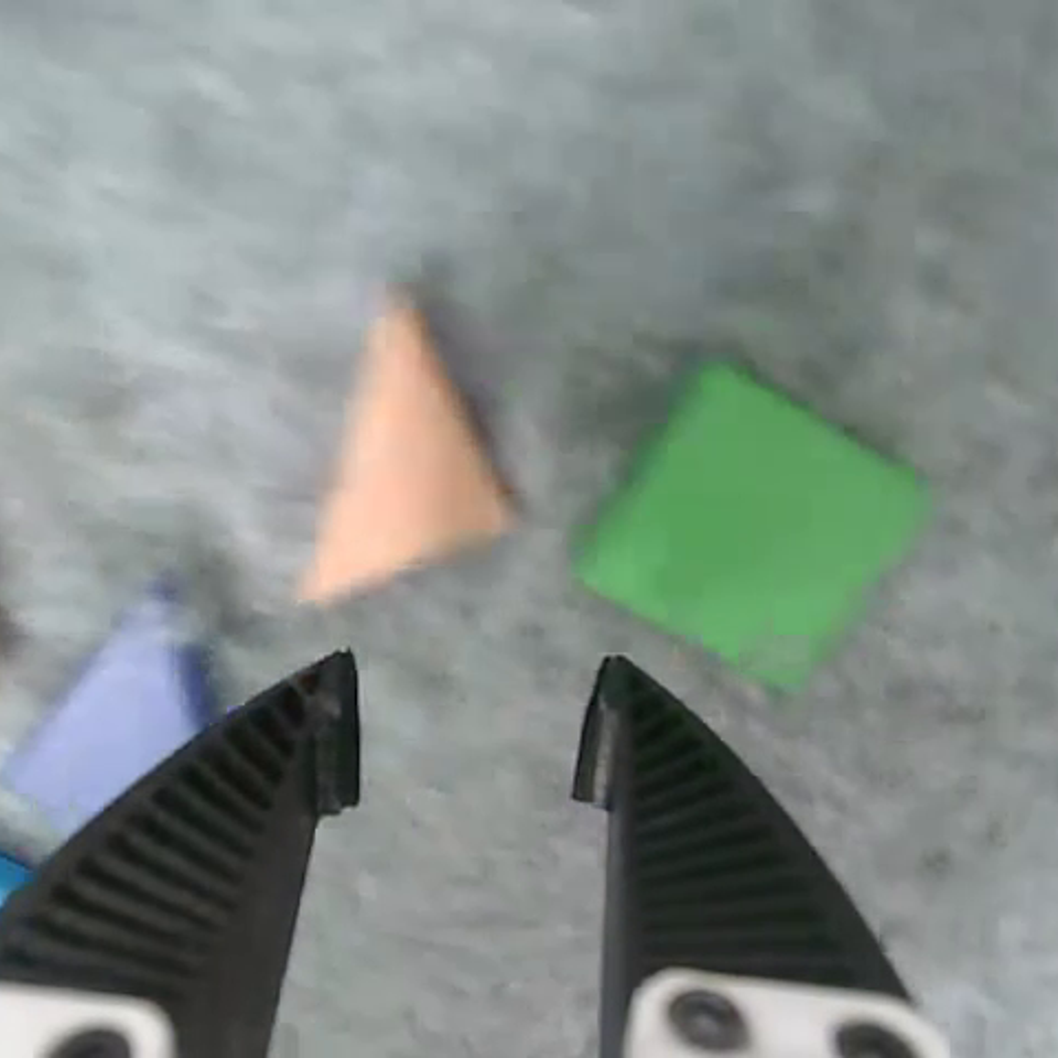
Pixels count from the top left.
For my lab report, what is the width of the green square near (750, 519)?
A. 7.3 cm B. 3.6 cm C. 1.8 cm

B. 3.6 cm

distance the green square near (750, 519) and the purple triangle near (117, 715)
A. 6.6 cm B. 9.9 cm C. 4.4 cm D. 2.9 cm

B. 9.9 cm

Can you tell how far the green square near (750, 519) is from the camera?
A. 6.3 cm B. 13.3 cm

B. 13.3 cm

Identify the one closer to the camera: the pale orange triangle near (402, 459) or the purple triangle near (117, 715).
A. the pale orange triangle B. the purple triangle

A. the pale orange triangle

